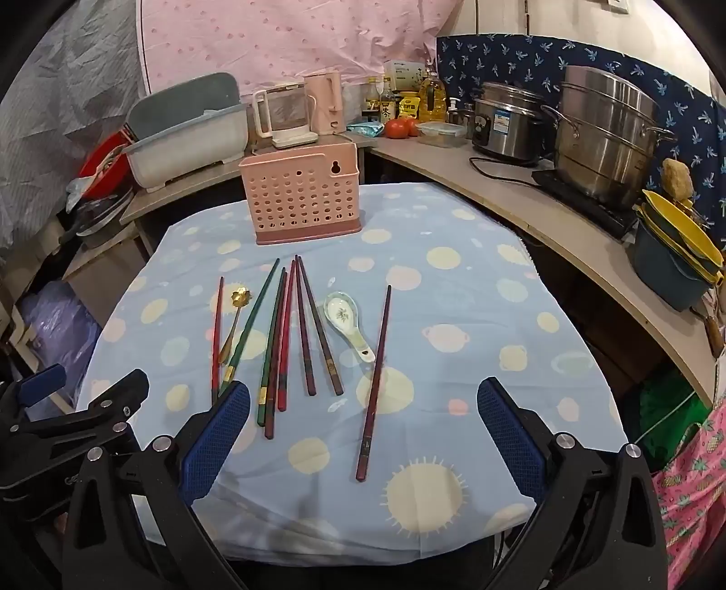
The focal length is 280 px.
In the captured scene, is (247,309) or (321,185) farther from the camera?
(321,185)

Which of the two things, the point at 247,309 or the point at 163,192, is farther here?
the point at 163,192

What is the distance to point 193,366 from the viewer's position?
0.916ft

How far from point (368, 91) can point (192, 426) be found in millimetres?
1373

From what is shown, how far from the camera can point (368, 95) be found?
1013 mm

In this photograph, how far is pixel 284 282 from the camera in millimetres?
379

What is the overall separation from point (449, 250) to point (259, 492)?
1.341 ft

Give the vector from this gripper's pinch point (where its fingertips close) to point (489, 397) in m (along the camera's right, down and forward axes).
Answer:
(0.046, -0.001, -0.033)

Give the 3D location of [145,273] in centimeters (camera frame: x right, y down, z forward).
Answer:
(-42.5, -6.2, 42.0)

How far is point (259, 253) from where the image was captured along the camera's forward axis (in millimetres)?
440

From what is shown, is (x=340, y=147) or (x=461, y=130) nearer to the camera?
(x=340, y=147)

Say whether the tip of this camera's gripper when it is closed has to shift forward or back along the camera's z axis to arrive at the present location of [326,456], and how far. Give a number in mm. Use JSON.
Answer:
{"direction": "forward", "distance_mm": 84}

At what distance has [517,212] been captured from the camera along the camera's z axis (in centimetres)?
47.4

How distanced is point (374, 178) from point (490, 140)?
1.455 ft

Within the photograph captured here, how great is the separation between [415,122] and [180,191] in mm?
846

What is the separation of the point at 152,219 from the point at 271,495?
823 mm

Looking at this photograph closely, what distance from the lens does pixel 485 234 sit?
1.528 feet

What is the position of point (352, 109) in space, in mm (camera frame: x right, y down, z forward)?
(-55, -868, 1030)

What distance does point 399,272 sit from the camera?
0.388 metres

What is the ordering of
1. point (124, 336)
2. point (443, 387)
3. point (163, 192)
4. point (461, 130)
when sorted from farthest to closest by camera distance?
point (461, 130) > point (163, 192) > point (124, 336) > point (443, 387)

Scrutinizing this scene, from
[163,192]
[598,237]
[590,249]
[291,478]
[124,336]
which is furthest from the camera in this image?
[163,192]

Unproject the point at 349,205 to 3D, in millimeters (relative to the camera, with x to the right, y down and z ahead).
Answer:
(-26, -165, 447)

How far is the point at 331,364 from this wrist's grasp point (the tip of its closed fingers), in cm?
15.3

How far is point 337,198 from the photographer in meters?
0.428

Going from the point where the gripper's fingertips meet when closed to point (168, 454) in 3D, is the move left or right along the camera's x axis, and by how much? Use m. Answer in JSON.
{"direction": "left", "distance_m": 0.057}

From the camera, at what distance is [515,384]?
0.835 feet

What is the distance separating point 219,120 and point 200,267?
0.505 m
